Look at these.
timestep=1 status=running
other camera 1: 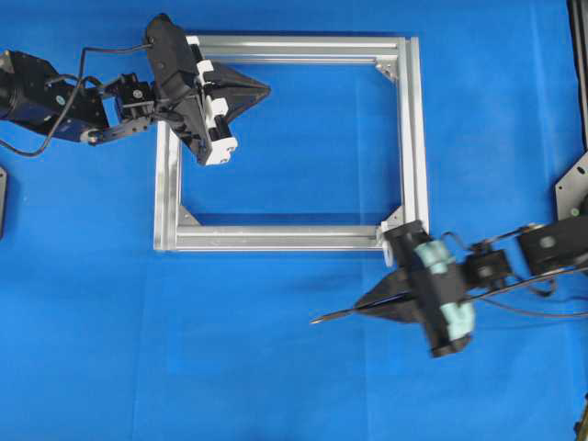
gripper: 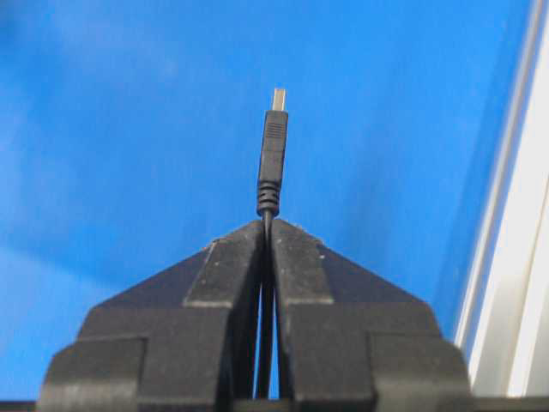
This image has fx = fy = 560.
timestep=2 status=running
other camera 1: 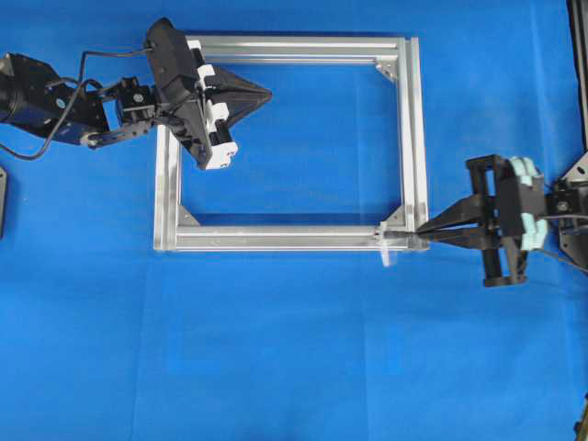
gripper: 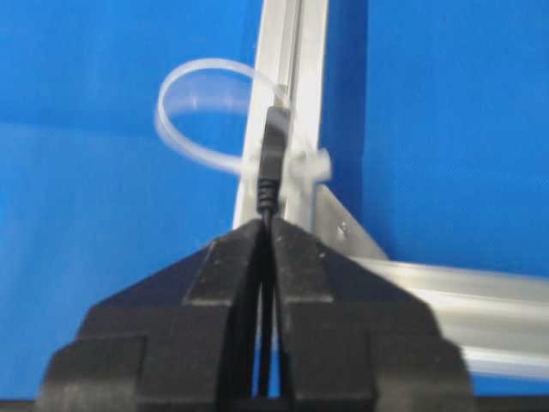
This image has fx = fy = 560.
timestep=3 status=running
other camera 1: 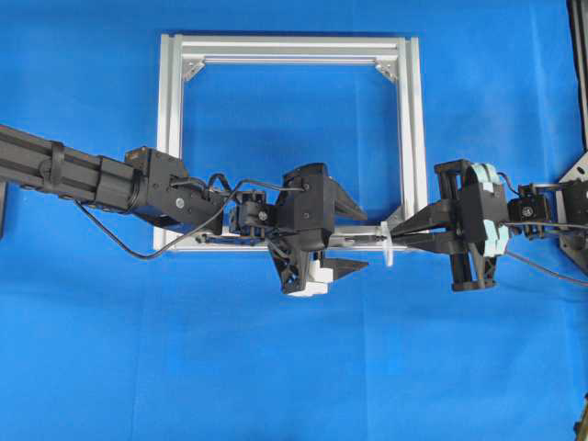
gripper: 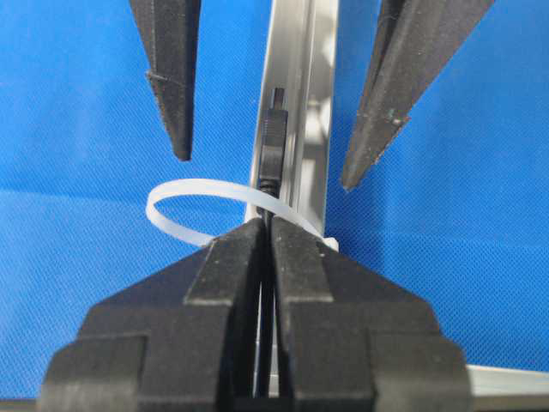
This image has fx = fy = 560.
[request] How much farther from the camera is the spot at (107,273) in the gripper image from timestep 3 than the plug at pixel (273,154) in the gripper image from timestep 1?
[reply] 2 inches.
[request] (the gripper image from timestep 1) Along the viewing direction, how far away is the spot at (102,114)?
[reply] 10 inches.
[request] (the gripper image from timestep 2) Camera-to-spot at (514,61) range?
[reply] 11 inches.
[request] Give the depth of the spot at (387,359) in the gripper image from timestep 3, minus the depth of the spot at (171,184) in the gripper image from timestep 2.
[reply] -7 inches.
